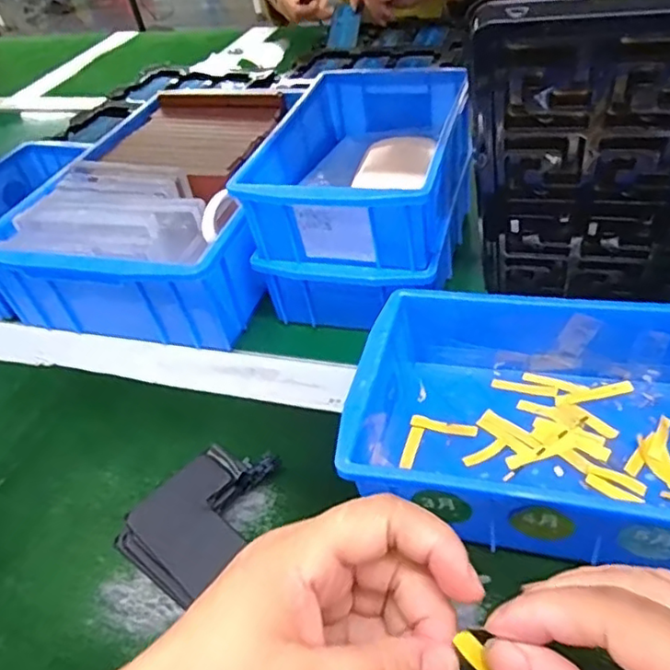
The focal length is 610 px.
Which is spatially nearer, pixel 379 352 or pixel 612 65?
pixel 612 65

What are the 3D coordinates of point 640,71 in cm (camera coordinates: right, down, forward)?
(13.2, -11.4, 25.2)

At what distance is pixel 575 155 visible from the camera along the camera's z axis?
11.83 inches

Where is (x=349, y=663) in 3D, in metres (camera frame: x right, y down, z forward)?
(0.005, 0.096, 0.184)

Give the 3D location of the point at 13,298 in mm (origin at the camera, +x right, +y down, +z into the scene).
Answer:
(-262, -30, 511)

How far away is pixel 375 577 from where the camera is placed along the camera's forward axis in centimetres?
21.6

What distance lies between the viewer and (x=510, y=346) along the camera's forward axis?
1.221 ft

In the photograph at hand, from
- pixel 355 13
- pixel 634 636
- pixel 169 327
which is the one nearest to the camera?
pixel 634 636

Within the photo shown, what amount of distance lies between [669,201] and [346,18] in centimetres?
66.9

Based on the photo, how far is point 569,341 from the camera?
35.6cm

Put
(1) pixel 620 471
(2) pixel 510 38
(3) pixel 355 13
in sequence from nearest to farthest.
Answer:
1. (2) pixel 510 38
2. (1) pixel 620 471
3. (3) pixel 355 13

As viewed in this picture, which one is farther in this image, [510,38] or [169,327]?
[169,327]

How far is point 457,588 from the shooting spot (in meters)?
0.200

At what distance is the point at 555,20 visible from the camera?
0.234m

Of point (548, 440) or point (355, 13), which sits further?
point (355, 13)

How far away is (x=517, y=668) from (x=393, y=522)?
5.5 cm

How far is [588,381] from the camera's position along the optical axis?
0.365 m

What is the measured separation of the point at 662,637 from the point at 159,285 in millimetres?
345

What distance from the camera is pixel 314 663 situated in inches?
7.17

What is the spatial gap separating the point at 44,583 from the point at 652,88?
393 mm

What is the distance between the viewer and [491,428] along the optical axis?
0.354 m

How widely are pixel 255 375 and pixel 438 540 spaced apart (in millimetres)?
250

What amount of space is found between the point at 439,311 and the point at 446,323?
0.034ft
